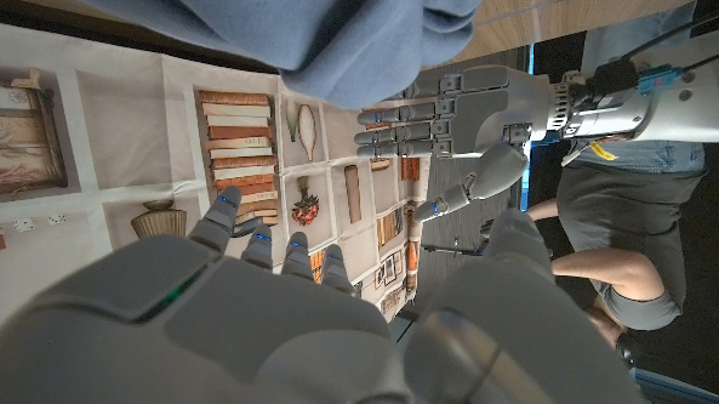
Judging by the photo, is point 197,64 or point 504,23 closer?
point 197,64

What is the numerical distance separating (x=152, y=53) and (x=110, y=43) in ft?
0.166

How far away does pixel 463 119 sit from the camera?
0.991 ft

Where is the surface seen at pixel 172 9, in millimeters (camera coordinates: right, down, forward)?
(-95, -90, 134)

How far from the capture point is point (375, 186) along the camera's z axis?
0.935 metres

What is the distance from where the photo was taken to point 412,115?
1.048 feet

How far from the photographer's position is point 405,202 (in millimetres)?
1133

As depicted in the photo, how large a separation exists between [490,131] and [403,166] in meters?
0.815

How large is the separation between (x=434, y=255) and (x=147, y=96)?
2131 millimetres

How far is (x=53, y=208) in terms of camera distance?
0.319m

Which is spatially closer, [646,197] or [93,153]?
[93,153]

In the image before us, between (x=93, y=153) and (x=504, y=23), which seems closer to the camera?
(x=93, y=153)

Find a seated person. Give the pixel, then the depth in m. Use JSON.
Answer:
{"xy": [642, 228], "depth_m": 0.921}

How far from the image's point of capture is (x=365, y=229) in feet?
2.914

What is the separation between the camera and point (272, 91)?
551 millimetres

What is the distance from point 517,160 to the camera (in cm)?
28.0

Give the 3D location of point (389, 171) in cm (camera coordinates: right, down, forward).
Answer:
(11.0, -10.4, 102.1)

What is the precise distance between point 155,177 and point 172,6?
13.87 inches

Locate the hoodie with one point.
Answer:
[325, 29]
